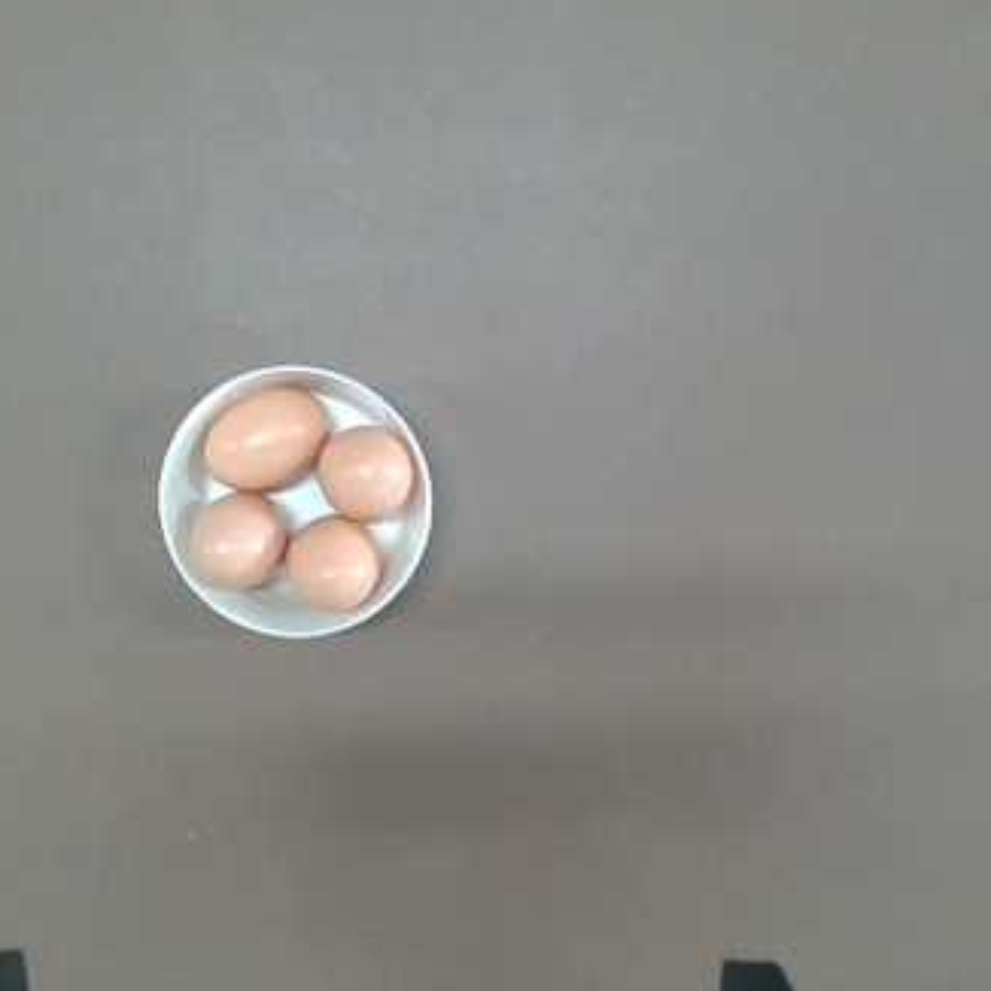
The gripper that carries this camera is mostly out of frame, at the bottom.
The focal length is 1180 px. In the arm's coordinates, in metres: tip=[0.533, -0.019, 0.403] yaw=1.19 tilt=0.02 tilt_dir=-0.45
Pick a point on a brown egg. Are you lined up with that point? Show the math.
Brown egg: pixel (329, 554)
Spot straight below the gripper: (433, 572)
Offset right in the image ≈ -0.044 m
Offset up in the image ≈ 0.016 m
Image right, in the arm's axes = (cos(yaw), sin(yaw)) = (cos(1.19), sin(1.19)) = (0.372, 0.928)
Image up, in the arm's axes = (-sin(yaw), cos(yaw)) = (-0.928, 0.372)
Move = offset right * image right + offset up * image up = -0.044 * (0.372, 0.928) + 0.016 * (-0.928, 0.372) = (-0.031, -0.035) m
Goal = tip + move = (0.533, -0.019) + (-0.031, -0.035) = (0.502, -0.054) m
Length of the move = sqrt((-0.031)^2 + (-0.035)^2) = 0.047 m
Lined up (within 0.02 m)? 0.047 >= 0.02, so no
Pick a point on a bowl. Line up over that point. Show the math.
Bowl: pixel (269, 612)
Spot straight below the gripper: (433, 572)
Offset right in the image ≈ -0.073 m
Offset up in the image ≈ -0.011 m
Image right, in the arm's axes = (cos(yaw), sin(yaw)) = (cos(1.19), sin(1.19)) = (0.372, 0.928)
Image up, in the arm's axes = (-sin(yaw), cos(yaw)) = (-0.928, 0.372)
Move = offset right * image right + offset up * image up = -0.073 * (0.372, 0.928) + (-0.011) * (-0.928, 0.372) = (-0.017, -0.072) m
Goal = tip + move = (0.533, -0.019) + (-0.017, -0.072) = (0.516, -0.091) m
Length of the move = sqrt((-0.017)^2 + (-0.072)^2) = 0.074 m
Lined up before moving (within 0.02 m)? 0.074 >= 0.02, so no
